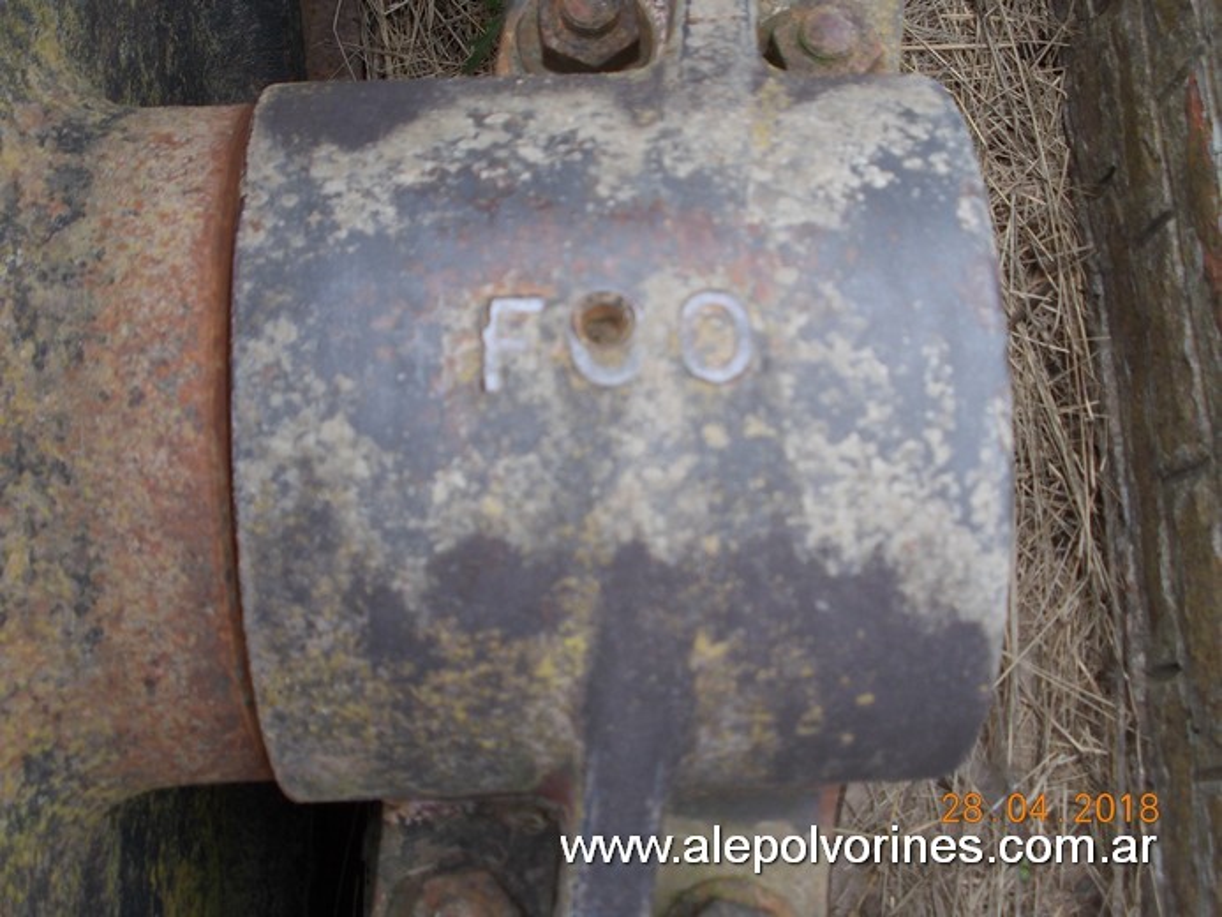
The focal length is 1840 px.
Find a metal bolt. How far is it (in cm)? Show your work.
Position in the image: (454, 898)
Endpoints: (392, 898), (508, 896)
Apparent size = √((508 - 392)² + (898 - 896)²) = 116 px
True size ≈ 3.5 cm
Depth = focal length × true size / apparent size = 1840 × 3.5 / 116 = 55.5 cm
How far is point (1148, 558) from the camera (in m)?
0.765
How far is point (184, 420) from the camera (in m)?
0.481
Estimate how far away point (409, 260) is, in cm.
47.5
